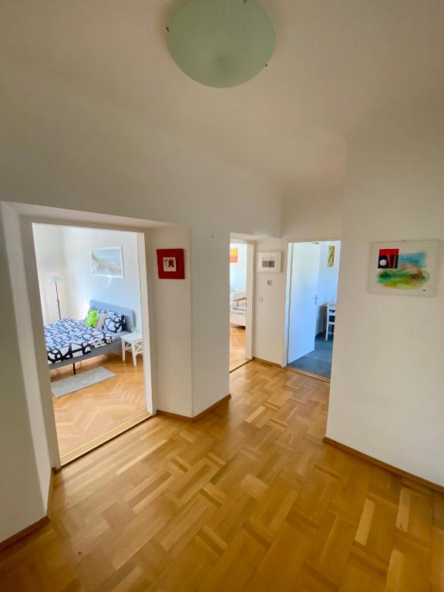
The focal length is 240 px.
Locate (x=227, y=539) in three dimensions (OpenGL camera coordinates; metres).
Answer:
(0.03, -1.58, -1.57)

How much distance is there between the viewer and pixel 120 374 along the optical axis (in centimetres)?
392

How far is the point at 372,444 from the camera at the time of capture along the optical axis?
7.17ft

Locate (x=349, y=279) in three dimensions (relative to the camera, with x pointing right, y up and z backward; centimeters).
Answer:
(113, 15, -215)

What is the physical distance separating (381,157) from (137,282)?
383 centimetres

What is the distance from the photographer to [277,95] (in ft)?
5.32

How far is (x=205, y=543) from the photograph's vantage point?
1552 millimetres

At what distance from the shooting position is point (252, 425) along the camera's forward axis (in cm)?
265

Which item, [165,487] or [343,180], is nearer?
[165,487]

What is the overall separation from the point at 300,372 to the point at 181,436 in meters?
2.15

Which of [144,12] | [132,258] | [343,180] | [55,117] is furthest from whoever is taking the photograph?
[132,258]

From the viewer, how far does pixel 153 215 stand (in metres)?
2.07

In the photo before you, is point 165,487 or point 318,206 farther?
point 318,206

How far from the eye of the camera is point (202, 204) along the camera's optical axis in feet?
7.95

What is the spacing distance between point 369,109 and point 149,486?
10.9 feet

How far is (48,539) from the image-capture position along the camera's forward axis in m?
1.59

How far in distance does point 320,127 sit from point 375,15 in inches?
35.2

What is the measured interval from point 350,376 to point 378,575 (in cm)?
124

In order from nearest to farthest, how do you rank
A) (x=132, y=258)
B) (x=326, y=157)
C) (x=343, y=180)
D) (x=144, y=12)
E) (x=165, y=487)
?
(x=144, y=12) < (x=165, y=487) < (x=326, y=157) < (x=343, y=180) < (x=132, y=258)

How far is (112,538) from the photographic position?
159 cm

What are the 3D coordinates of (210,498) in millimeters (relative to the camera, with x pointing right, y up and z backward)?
(-85, -1542, -1847)

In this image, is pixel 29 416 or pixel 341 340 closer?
pixel 29 416

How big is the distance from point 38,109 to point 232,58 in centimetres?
120
